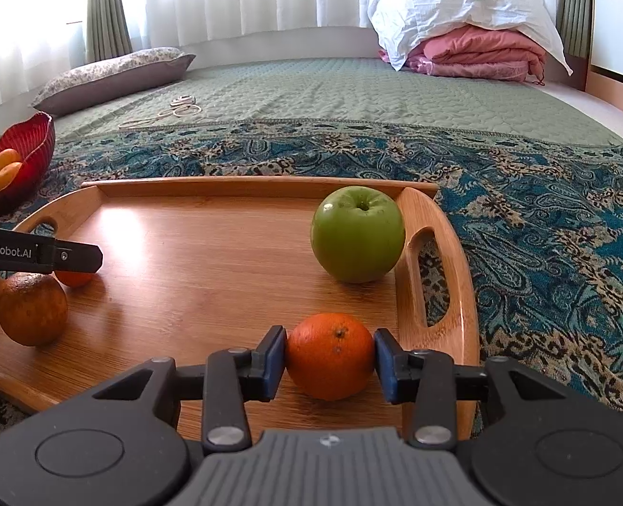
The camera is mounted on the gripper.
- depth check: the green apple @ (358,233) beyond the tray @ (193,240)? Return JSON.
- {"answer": false}
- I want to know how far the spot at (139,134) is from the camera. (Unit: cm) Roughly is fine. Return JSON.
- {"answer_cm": 56}
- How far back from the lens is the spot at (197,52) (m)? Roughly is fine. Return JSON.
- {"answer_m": 1.44}
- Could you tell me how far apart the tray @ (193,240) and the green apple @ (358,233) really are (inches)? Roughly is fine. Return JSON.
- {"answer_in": 6}
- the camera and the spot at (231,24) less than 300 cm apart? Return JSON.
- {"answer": true}
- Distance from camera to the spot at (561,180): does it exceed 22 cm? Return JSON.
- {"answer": true}
